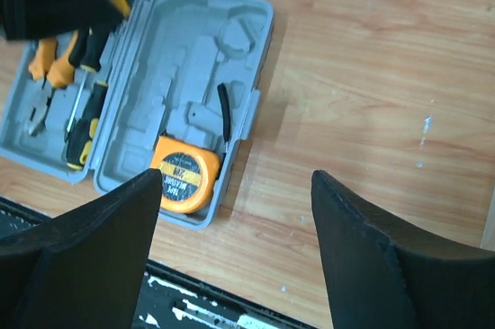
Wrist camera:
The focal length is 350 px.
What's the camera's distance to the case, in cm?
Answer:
32.7 centimeters
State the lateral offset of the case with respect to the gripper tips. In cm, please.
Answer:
left by 5.4 centimeters
